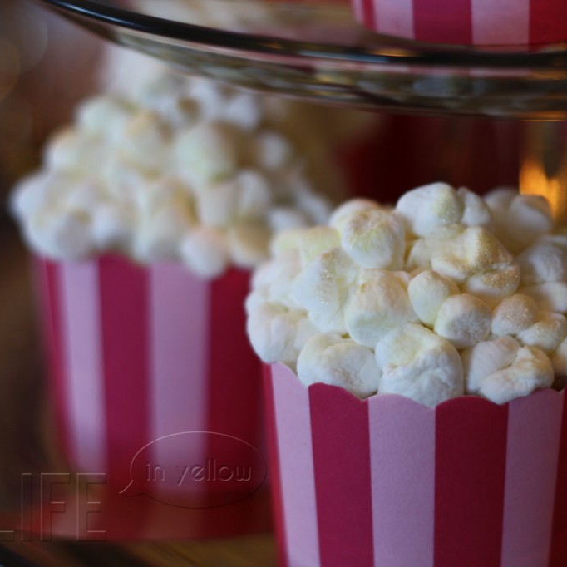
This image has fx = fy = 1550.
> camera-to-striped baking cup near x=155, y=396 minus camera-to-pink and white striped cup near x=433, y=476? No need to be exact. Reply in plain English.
It's 3 inches deeper.
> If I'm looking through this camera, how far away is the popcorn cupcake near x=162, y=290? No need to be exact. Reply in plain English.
Approximately 12 inches.
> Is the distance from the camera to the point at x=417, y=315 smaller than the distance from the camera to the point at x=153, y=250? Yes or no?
yes
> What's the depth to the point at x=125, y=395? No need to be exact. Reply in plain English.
I'd estimate 13 inches.
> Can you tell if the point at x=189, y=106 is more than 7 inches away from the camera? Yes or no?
yes
